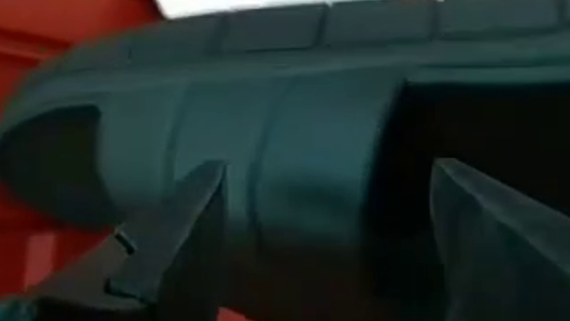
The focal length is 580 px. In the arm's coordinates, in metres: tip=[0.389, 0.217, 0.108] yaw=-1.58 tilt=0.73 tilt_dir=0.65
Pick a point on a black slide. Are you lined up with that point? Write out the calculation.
Black slide: at (292, 137)
Spot straight below the gripper: (359, 180)
Error right in the picture ≈ -0.016 m
Error up in the picture ≈ 0.010 m
Picture right, in the arm's axes = (cos(yaw), sin(yaw)) = (cos(-1.58), sin(-1.58)) = (-0.009, -1.000)
Picture up, in the arm's axes = (-sin(yaw), cos(yaw)) = (1.000, -0.009)
Move = error right × picture right + error up × picture up = -0.016 × (-0.009, -1.000) + 0.010 × (1.000, -0.009) = (0.010, 0.016) m
Target = tip + move = (0.389, 0.217) + (0.010, 0.016) = (0.399, 0.233) m
Length of the move = √(0.010² + 0.016²) = 0.019 m
Lined up (within 0.02 m)? 0.019 < 0.02, so yes
